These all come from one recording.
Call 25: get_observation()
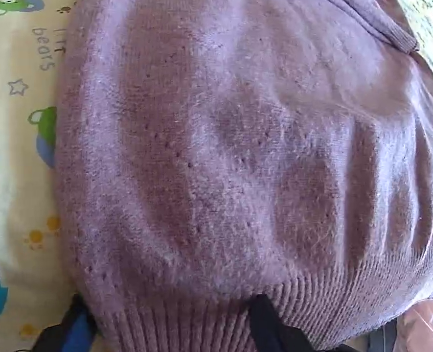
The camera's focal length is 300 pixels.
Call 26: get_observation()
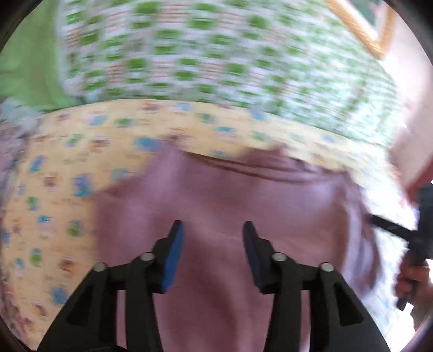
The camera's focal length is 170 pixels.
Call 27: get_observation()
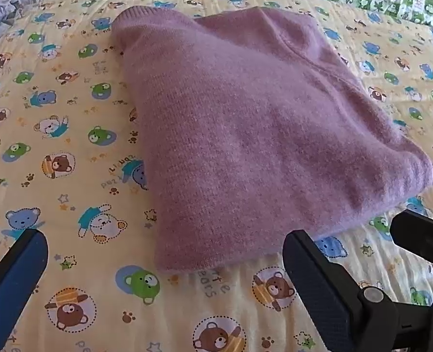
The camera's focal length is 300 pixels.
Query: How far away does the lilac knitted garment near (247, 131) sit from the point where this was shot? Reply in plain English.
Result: Measured from the camera, the lilac knitted garment near (247, 131) is 20.4 cm away.
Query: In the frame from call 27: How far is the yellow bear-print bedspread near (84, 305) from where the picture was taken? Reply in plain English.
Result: The yellow bear-print bedspread near (84, 305) lies at roughly 16.0 cm from the camera.
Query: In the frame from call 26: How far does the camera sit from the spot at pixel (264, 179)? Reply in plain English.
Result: Along the camera's viewing axis, the spot at pixel (264, 179) is 20.8 cm out.
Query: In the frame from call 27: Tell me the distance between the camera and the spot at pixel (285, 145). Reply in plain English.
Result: The distance from the camera to the spot at pixel (285, 145) is 20.7 cm.
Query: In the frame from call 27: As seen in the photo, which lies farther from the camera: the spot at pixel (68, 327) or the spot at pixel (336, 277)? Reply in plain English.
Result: Between the spot at pixel (68, 327) and the spot at pixel (336, 277), the object deeper in the scene is the spot at pixel (68, 327).
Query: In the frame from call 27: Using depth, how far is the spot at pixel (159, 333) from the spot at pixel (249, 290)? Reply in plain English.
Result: A straight line from the spot at pixel (159, 333) to the spot at pixel (249, 290) would be 6.3 cm long.
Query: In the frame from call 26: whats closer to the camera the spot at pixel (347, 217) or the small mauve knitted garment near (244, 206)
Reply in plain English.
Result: Weighing the spot at pixel (347, 217) against the small mauve knitted garment near (244, 206) for camera distance, the nearer is the small mauve knitted garment near (244, 206).
